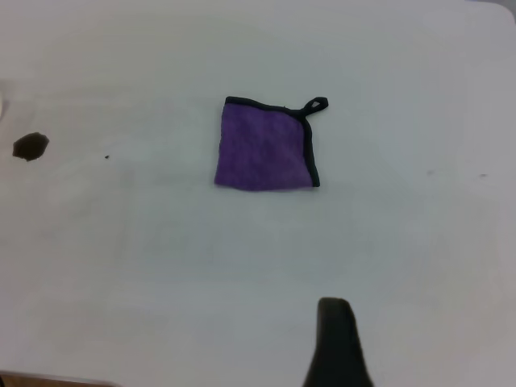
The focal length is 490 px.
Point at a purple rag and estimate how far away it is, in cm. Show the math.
Location: (266, 152)
Edges: (220, 143), (311, 144)
Apparent size = sqrt((311 - 220)**2 + (144 - 143)**2) = 91 px
Real size ~ 10.6 cm
Distance = focal length * real size / apparent size = 490 * 10.6 / 91 = 57.1 cm
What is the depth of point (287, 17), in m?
0.688
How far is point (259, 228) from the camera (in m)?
0.522
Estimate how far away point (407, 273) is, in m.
0.497
